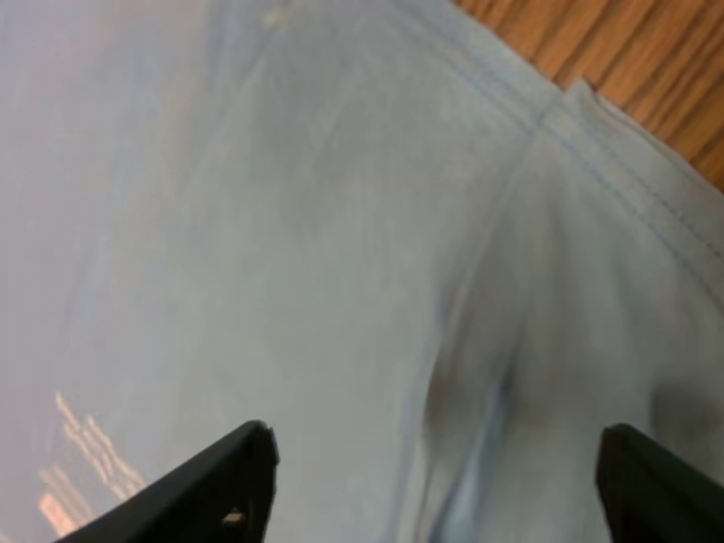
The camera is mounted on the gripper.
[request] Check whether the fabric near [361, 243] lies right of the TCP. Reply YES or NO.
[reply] NO
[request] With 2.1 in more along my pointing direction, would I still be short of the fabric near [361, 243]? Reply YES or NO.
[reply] YES
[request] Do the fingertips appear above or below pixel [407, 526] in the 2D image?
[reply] above
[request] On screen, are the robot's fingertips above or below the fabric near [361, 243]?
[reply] below
